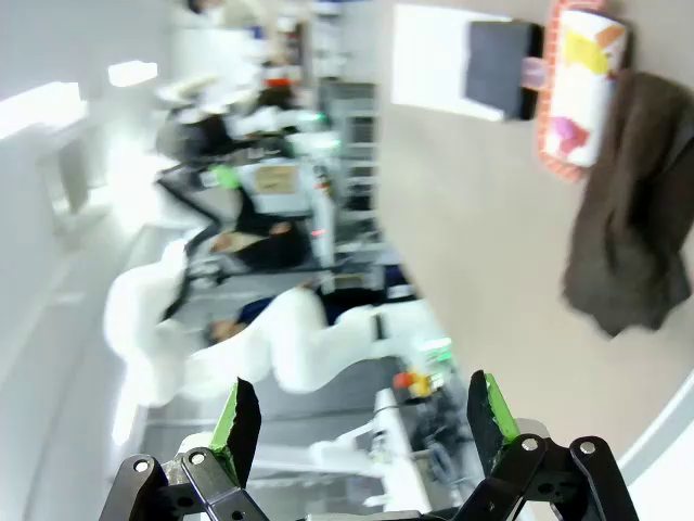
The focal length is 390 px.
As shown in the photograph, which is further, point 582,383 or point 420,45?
point 420,45

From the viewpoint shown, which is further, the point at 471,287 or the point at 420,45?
the point at 471,287

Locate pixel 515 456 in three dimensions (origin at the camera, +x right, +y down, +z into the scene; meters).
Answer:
(0.040, 0.045, 0.081)

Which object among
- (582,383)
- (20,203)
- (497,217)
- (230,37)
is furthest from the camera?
(230,37)

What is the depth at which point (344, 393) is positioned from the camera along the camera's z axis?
3.00 m

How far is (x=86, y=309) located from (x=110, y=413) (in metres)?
0.80

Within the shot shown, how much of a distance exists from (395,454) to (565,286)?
0.87 m

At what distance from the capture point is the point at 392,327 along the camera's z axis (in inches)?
31.76

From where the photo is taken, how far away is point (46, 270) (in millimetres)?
1973

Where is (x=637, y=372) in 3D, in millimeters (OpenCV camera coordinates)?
(202, 73, 217)

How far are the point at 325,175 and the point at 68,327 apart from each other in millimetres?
1972

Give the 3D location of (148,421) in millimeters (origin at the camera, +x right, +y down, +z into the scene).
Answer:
(-1600, 1235, 2741)

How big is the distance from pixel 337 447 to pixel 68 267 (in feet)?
7.53

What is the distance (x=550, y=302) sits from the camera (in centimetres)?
32.0

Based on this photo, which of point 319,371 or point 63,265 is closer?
point 319,371

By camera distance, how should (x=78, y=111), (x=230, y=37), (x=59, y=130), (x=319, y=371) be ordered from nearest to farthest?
(x=319, y=371) → (x=59, y=130) → (x=78, y=111) → (x=230, y=37)

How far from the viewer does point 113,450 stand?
237.7 cm

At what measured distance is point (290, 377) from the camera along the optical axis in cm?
71.1

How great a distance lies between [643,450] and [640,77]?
0.730ft

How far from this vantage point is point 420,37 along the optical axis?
35.0 cm

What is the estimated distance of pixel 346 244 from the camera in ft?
7.88

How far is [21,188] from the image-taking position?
172.6cm

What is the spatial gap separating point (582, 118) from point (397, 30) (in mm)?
232
